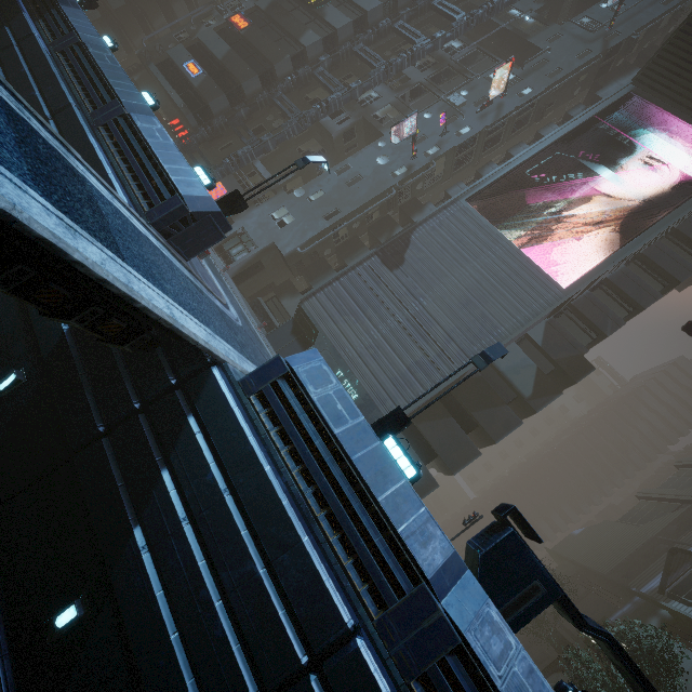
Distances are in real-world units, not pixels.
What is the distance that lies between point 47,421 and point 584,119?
106ft

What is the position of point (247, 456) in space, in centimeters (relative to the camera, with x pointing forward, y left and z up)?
(711, 203, -228)

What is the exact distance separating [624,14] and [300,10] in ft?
87.9

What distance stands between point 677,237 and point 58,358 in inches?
1309

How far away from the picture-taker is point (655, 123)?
40156 mm

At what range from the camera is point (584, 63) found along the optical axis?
26953 mm

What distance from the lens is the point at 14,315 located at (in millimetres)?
9547

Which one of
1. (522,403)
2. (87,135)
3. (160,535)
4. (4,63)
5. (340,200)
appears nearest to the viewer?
(160,535)

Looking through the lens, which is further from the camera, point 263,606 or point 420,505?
point 420,505

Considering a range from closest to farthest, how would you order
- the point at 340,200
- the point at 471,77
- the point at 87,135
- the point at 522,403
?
the point at 87,135, the point at 522,403, the point at 340,200, the point at 471,77

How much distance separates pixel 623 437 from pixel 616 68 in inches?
2881

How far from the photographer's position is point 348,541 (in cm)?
693

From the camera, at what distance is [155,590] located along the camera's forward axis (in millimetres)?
6469

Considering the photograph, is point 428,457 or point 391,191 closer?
point 428,457

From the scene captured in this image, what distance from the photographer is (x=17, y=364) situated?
8945 mm

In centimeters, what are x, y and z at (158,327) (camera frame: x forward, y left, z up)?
(744, 403, 41)

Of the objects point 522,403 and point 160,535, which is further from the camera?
point 522,403

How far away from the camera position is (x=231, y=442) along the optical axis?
725cm

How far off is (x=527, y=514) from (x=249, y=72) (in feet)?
279

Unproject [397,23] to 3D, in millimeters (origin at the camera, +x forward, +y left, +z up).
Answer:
(28703, -4261, 26775)

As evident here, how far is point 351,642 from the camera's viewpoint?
19.2 feet

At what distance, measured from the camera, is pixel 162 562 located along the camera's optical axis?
6613 millimetres

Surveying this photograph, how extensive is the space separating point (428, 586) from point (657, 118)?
55.4 metres
